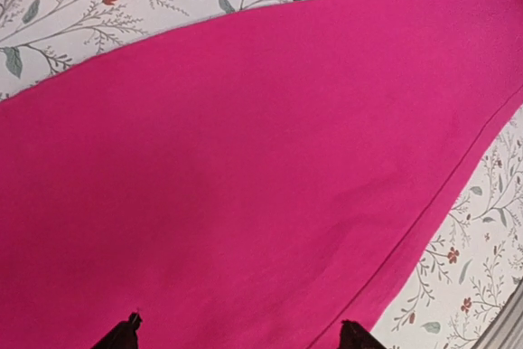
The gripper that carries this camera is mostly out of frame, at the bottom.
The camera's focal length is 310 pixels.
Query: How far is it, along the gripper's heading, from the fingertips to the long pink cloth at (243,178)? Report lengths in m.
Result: About 0.126 m.
